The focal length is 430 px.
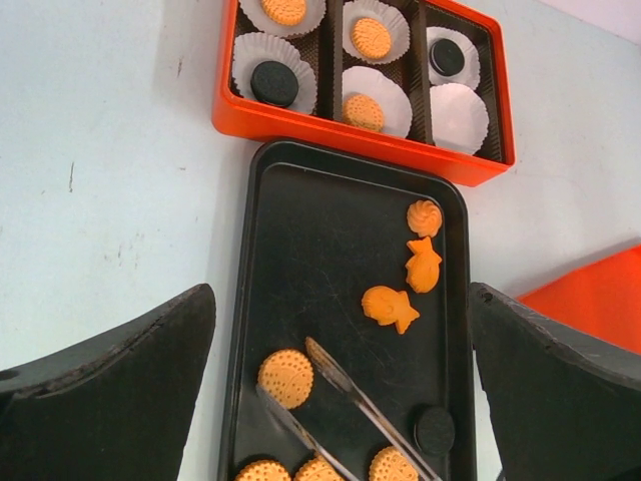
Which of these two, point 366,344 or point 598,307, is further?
point 598,307

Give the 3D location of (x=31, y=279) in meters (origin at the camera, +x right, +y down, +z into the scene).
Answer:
(-0.208, 0.028, 0.320)

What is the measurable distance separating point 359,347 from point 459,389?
114 millimetres

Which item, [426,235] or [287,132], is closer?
[287,132]

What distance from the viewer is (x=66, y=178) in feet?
1.13

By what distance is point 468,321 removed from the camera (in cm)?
42.9

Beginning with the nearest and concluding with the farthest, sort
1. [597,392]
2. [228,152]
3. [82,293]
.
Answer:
1. [597,392]
2. [82,293]
3. [228,152]

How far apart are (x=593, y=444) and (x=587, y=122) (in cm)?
70.1

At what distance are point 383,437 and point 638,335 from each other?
1.376 ft

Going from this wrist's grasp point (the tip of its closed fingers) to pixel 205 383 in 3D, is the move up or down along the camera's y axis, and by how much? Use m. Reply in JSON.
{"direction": "down", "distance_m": 0.095}

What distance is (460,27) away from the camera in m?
0.52

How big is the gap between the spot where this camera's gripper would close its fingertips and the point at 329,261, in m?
0.26

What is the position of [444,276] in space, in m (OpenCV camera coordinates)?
(0.134, 0.038, 0.459)

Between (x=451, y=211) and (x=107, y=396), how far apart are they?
0.43 m

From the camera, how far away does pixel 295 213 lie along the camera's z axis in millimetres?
411

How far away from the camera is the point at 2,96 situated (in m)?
0.34

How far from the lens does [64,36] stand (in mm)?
369

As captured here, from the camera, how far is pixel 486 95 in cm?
51.0

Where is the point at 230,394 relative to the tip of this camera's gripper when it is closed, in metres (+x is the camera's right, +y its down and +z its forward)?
(-0.075, 0.098, 0.181)

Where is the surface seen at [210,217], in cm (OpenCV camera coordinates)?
(-9.4, -2.0, 38.0)

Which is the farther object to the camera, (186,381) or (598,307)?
(598,307)

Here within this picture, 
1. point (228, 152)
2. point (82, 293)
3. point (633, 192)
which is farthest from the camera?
point (633, 192)

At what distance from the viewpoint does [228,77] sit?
0.36 meters

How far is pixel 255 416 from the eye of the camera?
13.94 inches

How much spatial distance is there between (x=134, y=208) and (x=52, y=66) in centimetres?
13.3

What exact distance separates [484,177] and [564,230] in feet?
0.56

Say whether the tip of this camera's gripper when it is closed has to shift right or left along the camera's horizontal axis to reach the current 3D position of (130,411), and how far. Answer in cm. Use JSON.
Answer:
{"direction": "left", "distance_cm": 4.7}
